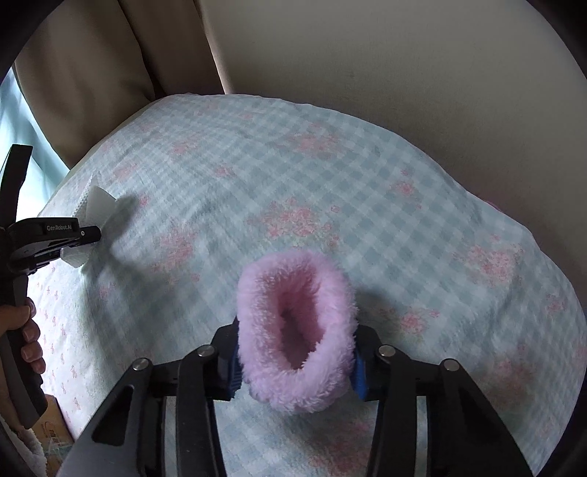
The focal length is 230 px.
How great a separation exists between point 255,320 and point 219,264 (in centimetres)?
8.2

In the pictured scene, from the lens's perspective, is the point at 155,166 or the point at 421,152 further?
the point at 155,166

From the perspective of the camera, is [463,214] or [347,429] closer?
[347,429]

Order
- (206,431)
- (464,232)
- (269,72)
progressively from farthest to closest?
1. (269,72)
2. (464,232)
3. (206,431)

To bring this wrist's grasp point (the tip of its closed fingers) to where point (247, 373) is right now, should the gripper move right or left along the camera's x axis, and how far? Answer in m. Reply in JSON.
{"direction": "left", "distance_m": 0.019}

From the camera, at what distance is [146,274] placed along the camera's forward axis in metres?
0.164

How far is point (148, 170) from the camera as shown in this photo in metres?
0.238

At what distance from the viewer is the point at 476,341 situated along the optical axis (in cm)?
10.2

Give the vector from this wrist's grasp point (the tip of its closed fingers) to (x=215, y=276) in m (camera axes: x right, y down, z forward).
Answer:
(-0.057, -0.018, 0.025)

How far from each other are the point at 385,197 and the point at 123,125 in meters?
0.631

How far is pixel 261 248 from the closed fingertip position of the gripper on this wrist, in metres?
0.055

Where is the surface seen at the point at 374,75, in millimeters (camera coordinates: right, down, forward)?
(134, -293, 273)

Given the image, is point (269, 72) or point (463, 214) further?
point (269, 72)

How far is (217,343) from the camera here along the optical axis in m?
0.084

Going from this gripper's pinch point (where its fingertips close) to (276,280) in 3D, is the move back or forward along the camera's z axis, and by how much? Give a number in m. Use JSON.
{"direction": "back", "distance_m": 0.028}

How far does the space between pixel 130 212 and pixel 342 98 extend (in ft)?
1.337

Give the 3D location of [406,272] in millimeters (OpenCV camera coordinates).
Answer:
(74, 14, 136)

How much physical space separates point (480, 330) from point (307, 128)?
0.789 ft

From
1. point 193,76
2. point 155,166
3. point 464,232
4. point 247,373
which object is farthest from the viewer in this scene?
point 193,76

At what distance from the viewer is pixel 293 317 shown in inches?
4.61

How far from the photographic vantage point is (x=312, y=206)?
0.566 feet

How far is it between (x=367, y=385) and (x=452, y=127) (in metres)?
0.367

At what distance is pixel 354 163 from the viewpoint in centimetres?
18.7

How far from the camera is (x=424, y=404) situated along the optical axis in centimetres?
9.2

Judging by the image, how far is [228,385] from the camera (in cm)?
6.8

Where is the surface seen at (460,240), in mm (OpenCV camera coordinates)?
(127, -8, 138)

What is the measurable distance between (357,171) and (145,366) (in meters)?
0.199
